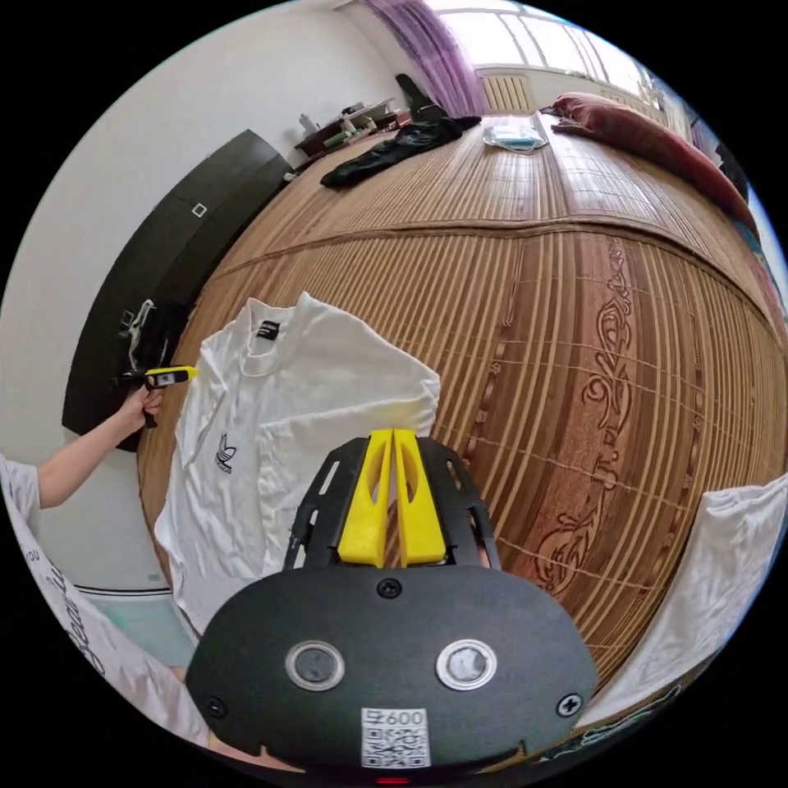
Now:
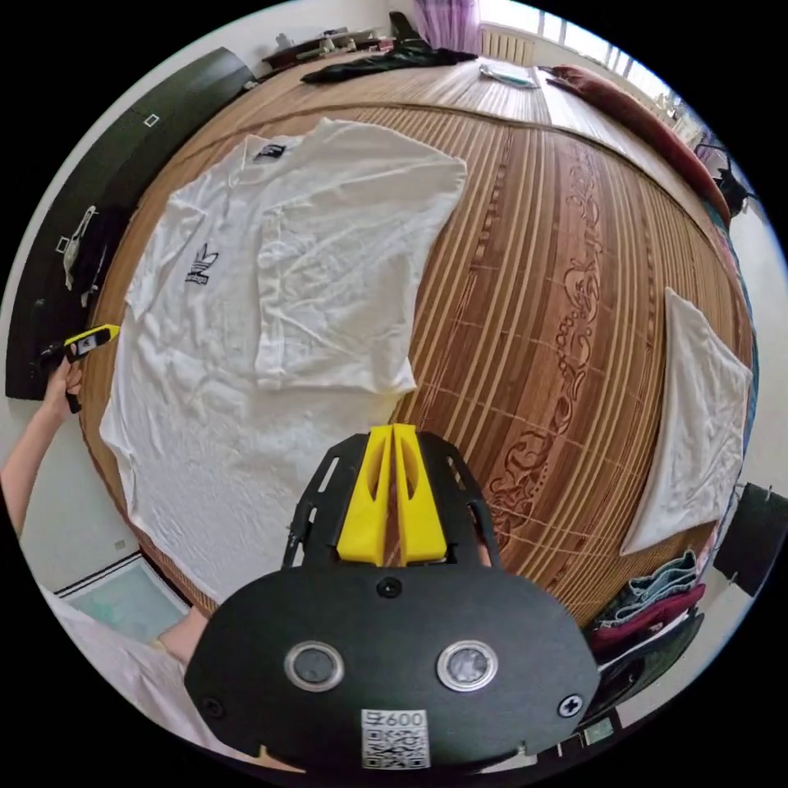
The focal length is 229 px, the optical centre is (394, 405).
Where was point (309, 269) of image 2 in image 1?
hidden
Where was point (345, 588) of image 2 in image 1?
on the gripper
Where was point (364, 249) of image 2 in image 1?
hidden
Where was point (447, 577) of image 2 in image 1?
on the gripper
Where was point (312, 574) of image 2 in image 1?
on the gripper
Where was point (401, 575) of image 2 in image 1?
on the gripper
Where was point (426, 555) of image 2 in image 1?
on the gripper
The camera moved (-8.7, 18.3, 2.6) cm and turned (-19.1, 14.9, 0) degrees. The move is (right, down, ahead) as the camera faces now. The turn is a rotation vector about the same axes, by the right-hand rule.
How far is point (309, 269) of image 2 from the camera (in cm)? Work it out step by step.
Match in image 1: hidden, so can't triangulate
Estimated depth ≈ 20.7 cm
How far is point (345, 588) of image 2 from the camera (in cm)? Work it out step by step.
Match in image 1: it moves with the camera, so can't triangulate
Estimated depth ≈ 4.3 cm
